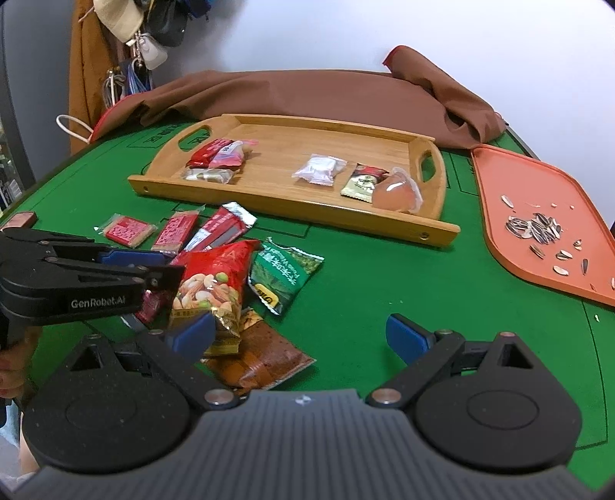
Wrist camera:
- What's the z-distance of pixel 279,197 from the camera?
[a] 26.5 cm
[b] 15.7 cm
[c] 44.7 cm
[d] 9.3 cm
- a
- How far is the green packet @ 285,275 from me, looking through this camera?
[a] 32.6 cm
[b] 20.6 cm
- b
- How much farther away does pixel 443,194 sit than the brown packet @ 258,358?
[a] 19.5 cm
[b] 35.6 cm
[c] 65.0 cm
[d] 10.7 cm
- d
- Distance of the nut bag @ 213,281 from the lens?
[a] 16.9 cm
[b] 8.8 cm
- a
- I want to know how far the orange tray @ 511,204 is from the camera.
[a] 47.0 cm
[b] 30.6 cm
- b
- is pixel 222,83 nearer to camera compared to pixel 98,163
[a] Yes
[b] No
- b
- In this image, which is closer: pixel 298,179 or pixel 183,137?
[a] pixel 183,137
[b] pixel 298,179
- b
